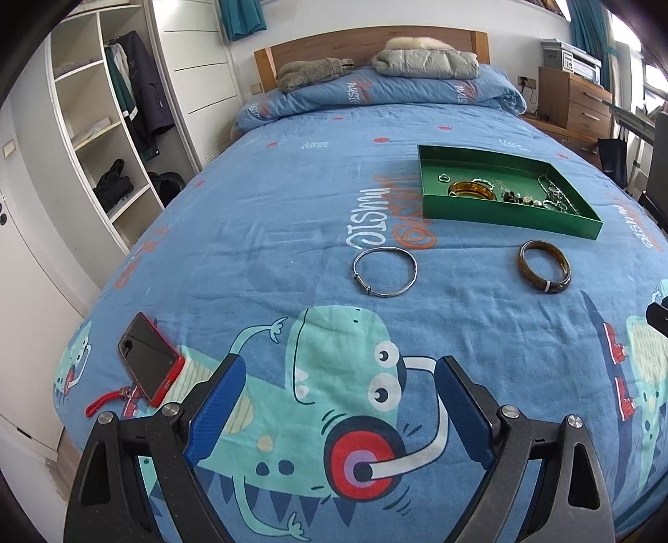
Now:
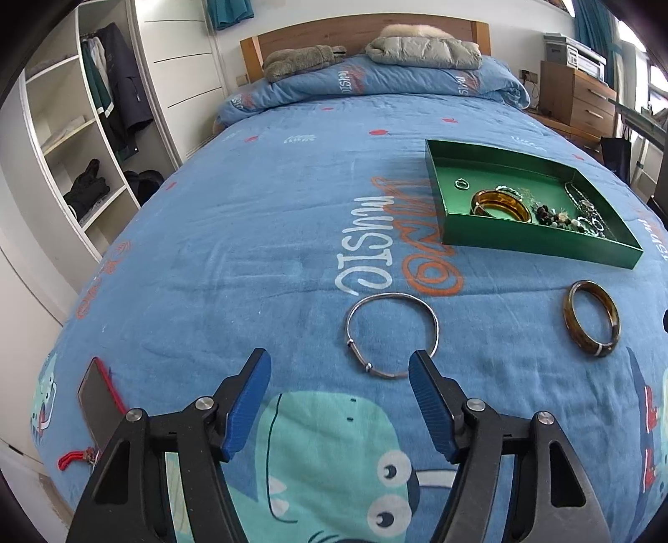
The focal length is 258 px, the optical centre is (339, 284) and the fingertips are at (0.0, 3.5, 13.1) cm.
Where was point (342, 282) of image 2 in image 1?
[351, 241]
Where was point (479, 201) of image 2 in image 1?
[455, 190]
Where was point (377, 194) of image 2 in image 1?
[377, 186]
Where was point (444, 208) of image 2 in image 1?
[423, 193]
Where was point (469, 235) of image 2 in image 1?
[442, 210]
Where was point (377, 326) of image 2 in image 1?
[375, 266]
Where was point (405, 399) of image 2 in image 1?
[393, 309]
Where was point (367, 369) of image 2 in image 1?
[367, 290]
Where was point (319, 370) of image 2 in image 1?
[334, 292]
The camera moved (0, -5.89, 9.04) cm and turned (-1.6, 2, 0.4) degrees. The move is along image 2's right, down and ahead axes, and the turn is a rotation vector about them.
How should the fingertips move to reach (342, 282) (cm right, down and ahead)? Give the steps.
In image 1: (351, 241)
Lens distortion: small
Without the rotation = (351, 241) rotated by (1.6, -2, -0.4) degrees = (342, 234)
Disparity in y = 234 - 282 = -48 px
Pixels from centre = 234 - 284 = -50 px
Depth = (focal length * move down - pixels from centre * move ahead) / disparity = (258 * (-5.89) - (-50) * 9.04) / (-48) = (-1519.62 - (-452)) / (-48) = -1067.62 / (-48) = 22.2 cm
Right of the camera = (x - centre x) * depth / focal length = (342 - 339) * 22.2 / 258 = 0.3 cm
Down from the camera = (y - centre y) * depth / focal length = (282 - 284) * 22.2 / 258 = -0.2 cm
Offset = (right, down, depth) - fingertips = (0.3, -0.2, 22.2) - (0.0, 3.5, 13.1) = (0.3, -3.7, 9.1) cm
If I closed now, would that point be between the fingertips? no
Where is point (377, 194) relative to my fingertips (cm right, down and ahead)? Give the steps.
In image 1: (377, 186)
Lens distortion: too large to triangulate
Depth ≈ 30.4 cm
Right of the camera ≈ 4.7 cm
Down from the camera ≈ -11.3 cm
Offset = (right, down, depth) - fingertips = (4.7, -11.3, 30.4) - (0.0, 3.5, 13.1) = (4.7, -14.8, 17.3) cm
If I closed now, would that point be between the fingertips? no
